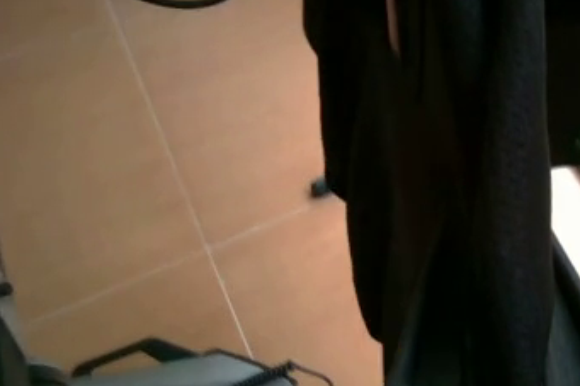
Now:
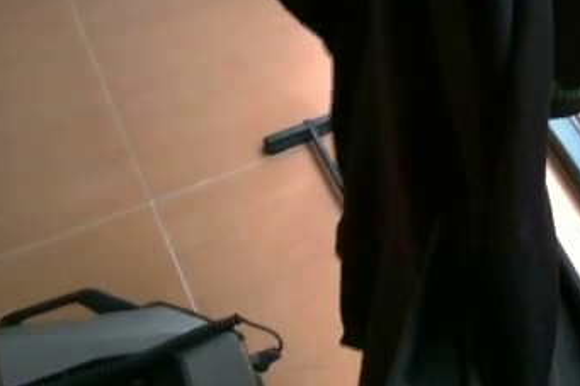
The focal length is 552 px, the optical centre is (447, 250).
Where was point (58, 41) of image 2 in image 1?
[121, 100]
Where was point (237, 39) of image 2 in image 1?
[283, 89]
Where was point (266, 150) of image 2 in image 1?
[313, 194]
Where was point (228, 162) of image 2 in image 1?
[278, 207]
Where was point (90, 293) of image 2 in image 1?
[153, 341]
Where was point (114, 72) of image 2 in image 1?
[171, 126]
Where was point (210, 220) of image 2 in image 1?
[261, 264]
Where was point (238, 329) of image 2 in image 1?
[292, 374]
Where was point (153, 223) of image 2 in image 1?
[209, 269]
